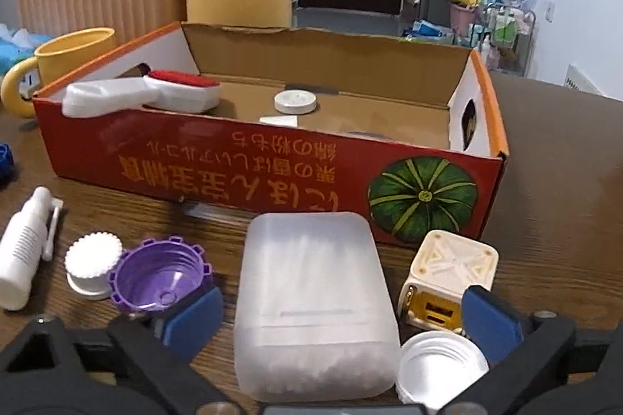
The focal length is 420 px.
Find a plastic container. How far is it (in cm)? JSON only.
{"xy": [316, 332], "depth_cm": 15.1}
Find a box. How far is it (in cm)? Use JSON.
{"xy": [410, 169], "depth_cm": 21.7}
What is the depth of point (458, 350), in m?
0.171
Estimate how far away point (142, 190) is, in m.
0.269
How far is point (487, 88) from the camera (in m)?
0.290
